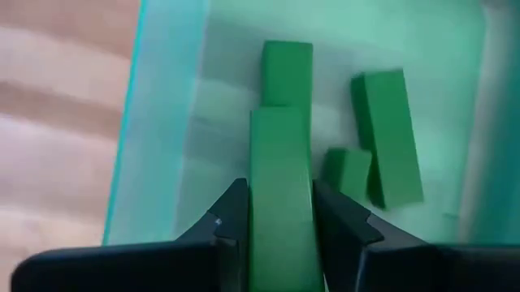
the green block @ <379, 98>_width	2.8 cm.
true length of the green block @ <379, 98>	7.3 cm.
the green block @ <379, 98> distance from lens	14.1 cm.
